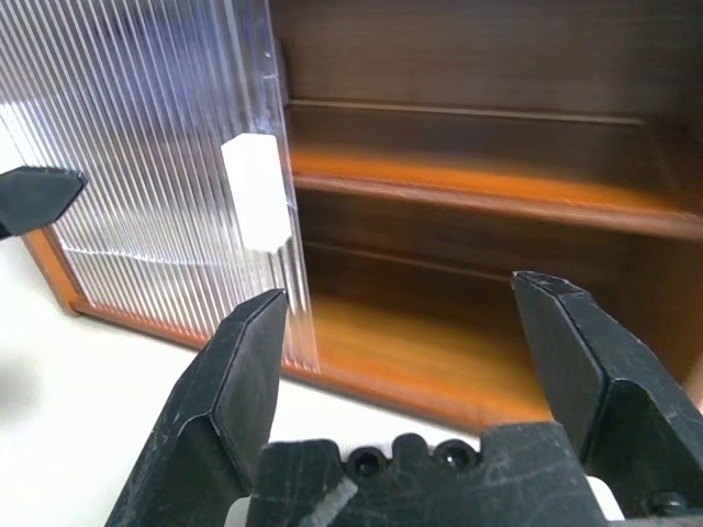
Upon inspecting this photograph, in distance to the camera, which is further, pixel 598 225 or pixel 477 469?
pixel 598 225

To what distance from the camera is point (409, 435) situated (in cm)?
6.8

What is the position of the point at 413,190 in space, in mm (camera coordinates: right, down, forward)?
(55, -60, 359)

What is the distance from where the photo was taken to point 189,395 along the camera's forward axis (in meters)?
0.072

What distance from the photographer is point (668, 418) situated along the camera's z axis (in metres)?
0.062

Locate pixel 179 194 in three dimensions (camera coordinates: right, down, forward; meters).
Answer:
(-0.165, -0.067, 0.421)

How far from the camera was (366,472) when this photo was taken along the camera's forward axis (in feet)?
0.212

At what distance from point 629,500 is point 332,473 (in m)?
0.048

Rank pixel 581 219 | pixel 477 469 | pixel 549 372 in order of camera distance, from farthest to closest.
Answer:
1. pixel 581 219
2. pixel 549 372
3. pixel 477 469

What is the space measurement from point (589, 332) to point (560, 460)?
2.8 centimetres

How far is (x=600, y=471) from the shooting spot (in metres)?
0.074

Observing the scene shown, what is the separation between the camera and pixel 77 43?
1.214ft

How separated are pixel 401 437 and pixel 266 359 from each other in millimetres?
37

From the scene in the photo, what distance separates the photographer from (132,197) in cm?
45.2

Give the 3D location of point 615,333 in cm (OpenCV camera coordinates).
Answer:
(4.9, 1.3, 7.8)

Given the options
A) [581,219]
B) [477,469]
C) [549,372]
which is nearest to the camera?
[477,469]

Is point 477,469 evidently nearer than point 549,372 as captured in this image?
Yes

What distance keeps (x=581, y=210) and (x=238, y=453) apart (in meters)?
0.324

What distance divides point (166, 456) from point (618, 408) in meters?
0.071

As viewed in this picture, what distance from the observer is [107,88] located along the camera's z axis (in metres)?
0.384

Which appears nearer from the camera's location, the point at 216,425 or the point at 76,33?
the point at 216,425

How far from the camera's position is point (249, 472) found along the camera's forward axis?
7.7 centimetres
